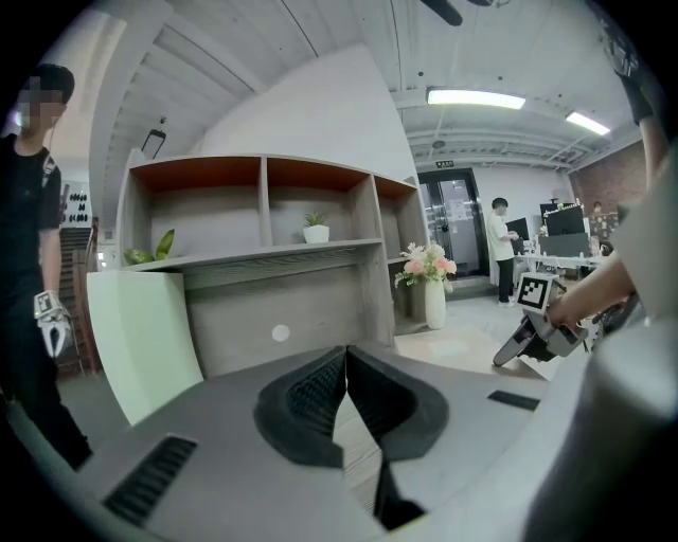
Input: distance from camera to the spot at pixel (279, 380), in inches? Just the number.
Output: 2.5
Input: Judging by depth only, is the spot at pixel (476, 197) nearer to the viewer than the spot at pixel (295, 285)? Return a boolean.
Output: False
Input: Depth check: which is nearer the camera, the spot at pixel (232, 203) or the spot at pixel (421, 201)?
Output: spot at pixel (232, 203)
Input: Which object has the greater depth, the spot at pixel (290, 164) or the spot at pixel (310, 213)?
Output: spot at pixel (310, 213)
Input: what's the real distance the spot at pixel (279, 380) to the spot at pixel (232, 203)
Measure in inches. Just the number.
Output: 18.3
